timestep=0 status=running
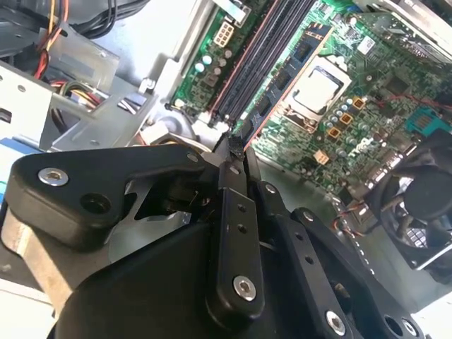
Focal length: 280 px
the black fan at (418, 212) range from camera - 22.9cm
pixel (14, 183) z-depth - 6.5cm
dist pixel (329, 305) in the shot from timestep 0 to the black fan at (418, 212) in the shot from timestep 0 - 20.9cm
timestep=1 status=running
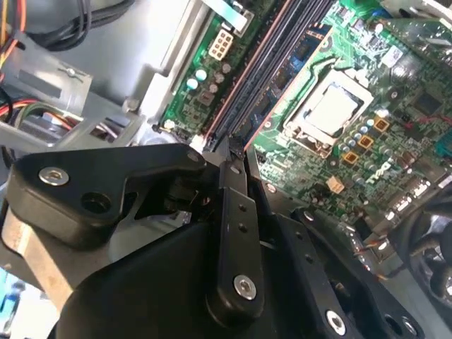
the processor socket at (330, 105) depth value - 22.9cm
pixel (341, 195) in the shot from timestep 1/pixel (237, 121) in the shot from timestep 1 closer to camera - pixel (237, 121) in the shot from timestep 1
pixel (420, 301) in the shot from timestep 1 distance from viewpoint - 21.8cm
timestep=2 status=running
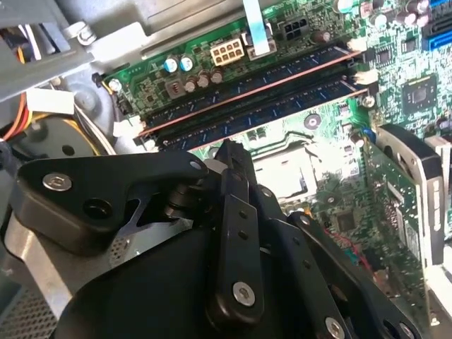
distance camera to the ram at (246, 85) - 16.7cm
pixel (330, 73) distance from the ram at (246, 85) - 5.7cm
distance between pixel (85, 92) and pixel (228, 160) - 13.7cm
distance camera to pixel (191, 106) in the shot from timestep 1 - 23.5cm
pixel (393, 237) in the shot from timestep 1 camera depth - 23.5cm
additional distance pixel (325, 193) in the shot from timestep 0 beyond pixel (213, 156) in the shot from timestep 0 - 21.6cm
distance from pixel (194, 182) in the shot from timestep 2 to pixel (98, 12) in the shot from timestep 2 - 14.8cm
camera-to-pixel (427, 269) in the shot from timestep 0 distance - 21.8cm
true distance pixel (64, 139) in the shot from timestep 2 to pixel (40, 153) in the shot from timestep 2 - 2.7cm
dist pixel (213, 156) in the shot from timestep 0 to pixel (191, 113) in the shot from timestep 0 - 16.7cm
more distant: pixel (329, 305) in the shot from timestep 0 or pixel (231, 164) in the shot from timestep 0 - pixel (231, 164) in the shot from timestep 0
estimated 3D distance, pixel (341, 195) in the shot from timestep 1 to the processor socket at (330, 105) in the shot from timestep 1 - 10.0cm
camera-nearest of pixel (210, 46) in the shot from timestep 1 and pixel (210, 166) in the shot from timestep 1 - pixel (210, 166) in the shot from timestep 1
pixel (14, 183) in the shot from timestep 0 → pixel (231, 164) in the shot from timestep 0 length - 8.2cm
